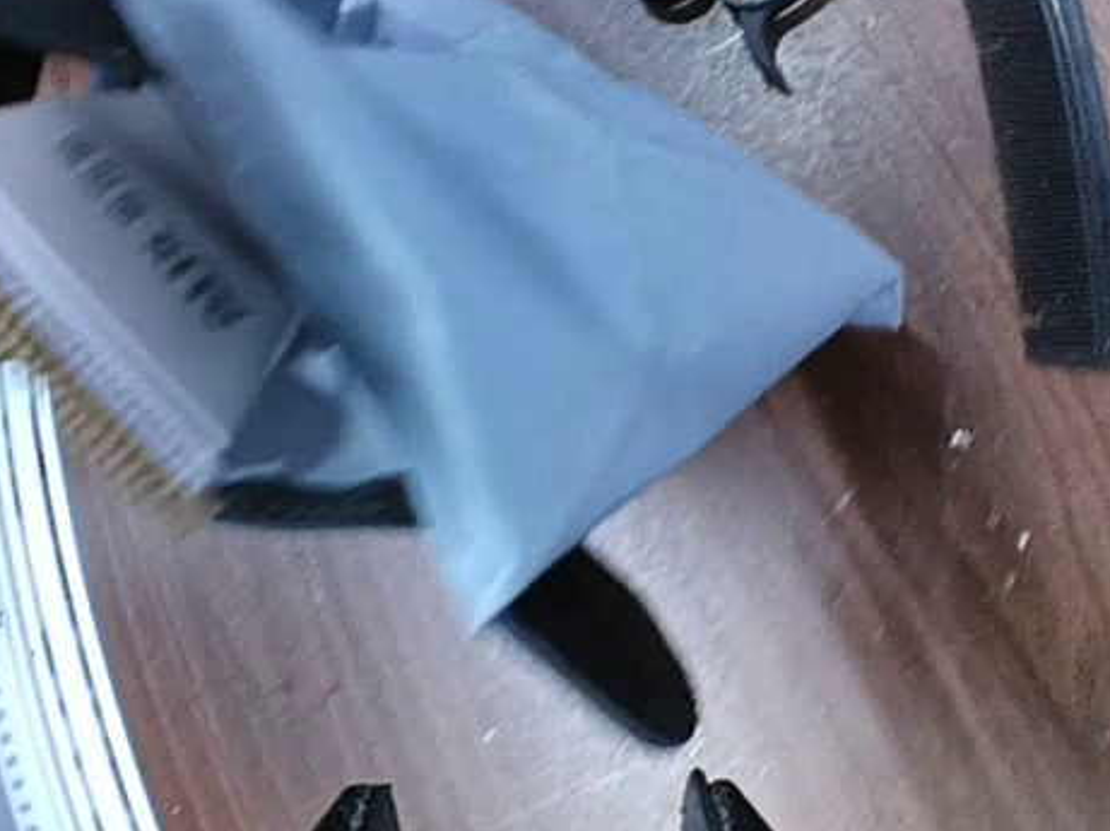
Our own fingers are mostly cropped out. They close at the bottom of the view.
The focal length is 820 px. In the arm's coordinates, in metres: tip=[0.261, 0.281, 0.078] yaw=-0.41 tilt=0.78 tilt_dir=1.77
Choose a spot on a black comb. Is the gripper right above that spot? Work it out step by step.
Black comb: pixel (1031, 78)
Going straight down, the gripper lands at: (710, 716)
Error right in the picture: about 0.079 m
Error up in the picture: about 0.117 m
Picture right, in the arm's axes = (cos(yaw), sin(yaw)) = (cos(-0.41), sin(-0.41)) = (0.917, -0.399)
Picture up, in the arm's axes = (-sin(yaw), cos(yaw)) = (0.399, 0.917)
Move = error right * picture right + error up * picture up = 0.079 * (0.917, -0.399) + 0.117 * (0.399, 0.917) = (0.119, 0.076) m
Goal = tip + move = (0.261, 0.281) + (0.119, 0.076) = (0.380, 0.357) m
Distance to move = sqrt(0.119^2 + 0.076^2) = 0.141 m
Lined up (within 0.02 m)? 0.141 >= 0.02, so no
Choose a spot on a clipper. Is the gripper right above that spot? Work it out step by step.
Clipper: pixel (68, 295)
Going straight down, the gripper lands at: (710, 716)
Error right in the picture: about -0.013 m
Error up in the picture: about 0.055 m
Picture right, in the arm's axes = (cos(yaw), sin(yaw)) = (cos(-0.41), sin(-0.41)) = (0.917, -0.399)
Picture up, in the arm's axes = (-sin(yaw), cos(yaw)) = (0.399, 0.917)
Move = error right * picture right + error up * picture up = -0.013 * (0.917, -0.399) + 0.055 * (0.399, 0.917) = (0.010, 0.056) m
Goal = tip + move = (0.261, 0.281) + (0.010, 0.056) = (0.271, 0.337) m
Distance to move = sqrt(0.010^2 + 0.056^2) = 0.057 m
Lined up (within 0.02 m)? 0.057 >= 0.02, so no
